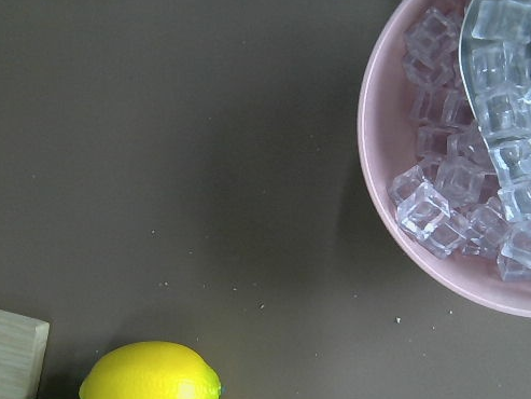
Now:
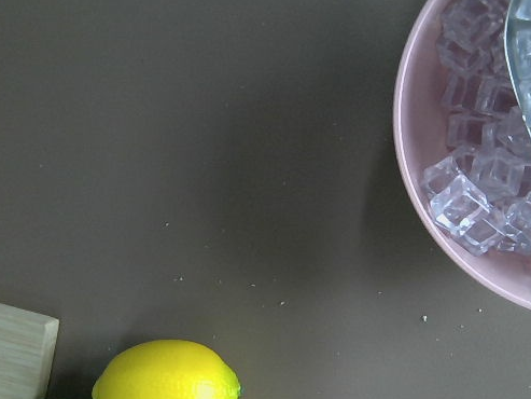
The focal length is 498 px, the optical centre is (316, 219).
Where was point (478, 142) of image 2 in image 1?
[444, 153]
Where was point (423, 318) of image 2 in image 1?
[397, 320]
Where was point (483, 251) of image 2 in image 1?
[447, 254]
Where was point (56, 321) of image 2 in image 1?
[46, 325]
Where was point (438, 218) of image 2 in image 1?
[404, 222]
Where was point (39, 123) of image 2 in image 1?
[32, 136]
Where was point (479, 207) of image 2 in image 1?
[441, 213]
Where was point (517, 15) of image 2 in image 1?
[473, 34]
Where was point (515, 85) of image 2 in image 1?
[471, 98]
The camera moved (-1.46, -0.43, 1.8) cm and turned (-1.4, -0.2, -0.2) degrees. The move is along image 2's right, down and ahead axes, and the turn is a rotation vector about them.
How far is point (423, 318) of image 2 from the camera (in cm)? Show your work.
Match in image 1: (397, 320)
Lens distortion: small
With the camera's turn undone = (397, 320) rotated by (1.4, 0.2, 0.2) degrees = (398, 308)
Disparity in x = 398 - 423 = -25 px
Pixels from centre = 398 - 316 = 82 px
Depth = (focal length · move right - pixels from centre · move ahead) / disparity = (498 · (-1.46) - 82 · 1.8) / (-25) = (-727.08 - 147.6) / (-25) = -874.68 / (-25) = 35.0 cm
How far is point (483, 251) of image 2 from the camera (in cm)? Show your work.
Match in image 1: (447, 254)
Lens distortion: small
With the camera's turn undone = (447, 254) rotated by (1.4, 0.2, 0.2) degrees = (449, 242)
Disparity in x = 449 - 483 = -34 px
Pixels from centre = 449 - 316 = 133 px
Depth = (focal length · move right - pixels from centre · move ahead) / disparity = (498 · (-1.46) - 133 · 1.8) / (-34) = (-727.08 - 239.4) / (-34) = -966.48 / (-34) = 28.4 cm
